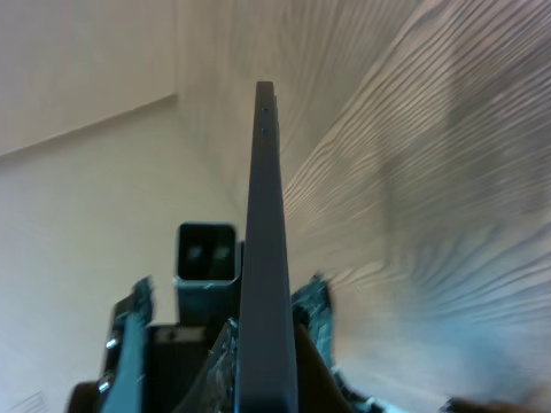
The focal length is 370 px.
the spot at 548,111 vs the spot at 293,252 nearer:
The spot at 548,111.
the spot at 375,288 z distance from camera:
50.6 cm.
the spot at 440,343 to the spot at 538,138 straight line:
29.0 cm.
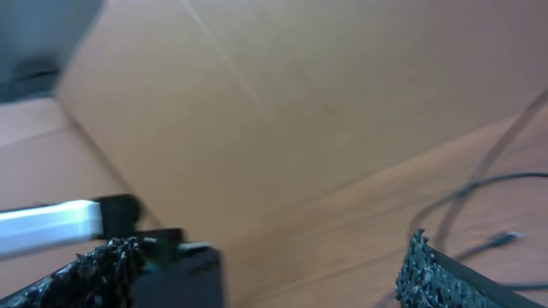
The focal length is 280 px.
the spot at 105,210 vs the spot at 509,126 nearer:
The spot at 105,210.
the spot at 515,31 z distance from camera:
45.0 cm.
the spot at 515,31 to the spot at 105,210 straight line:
69.8 cm.
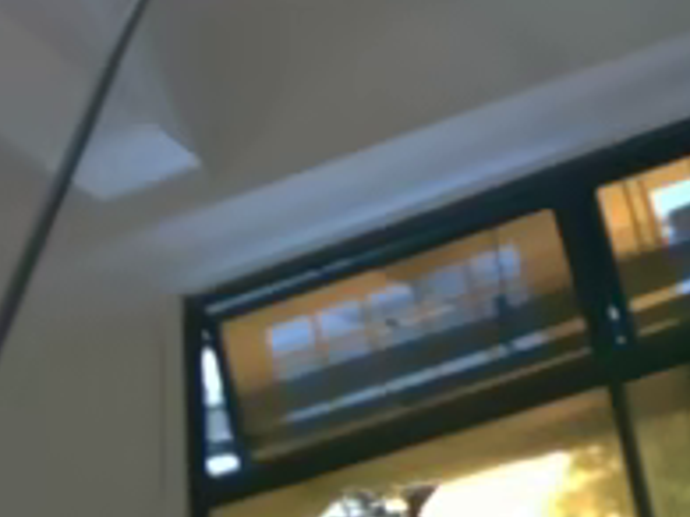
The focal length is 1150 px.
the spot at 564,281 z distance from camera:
330.1 cm.
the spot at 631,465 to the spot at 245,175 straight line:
132.4 cm.
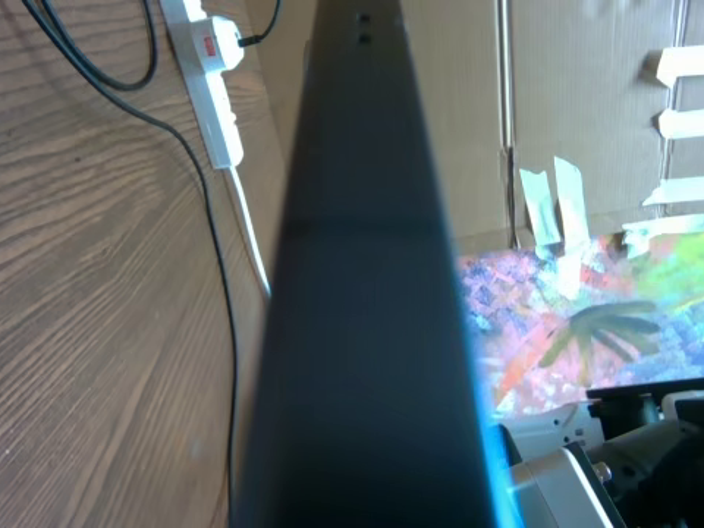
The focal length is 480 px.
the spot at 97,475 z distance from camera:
27.2 cm.
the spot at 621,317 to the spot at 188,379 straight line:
105.6 cm.
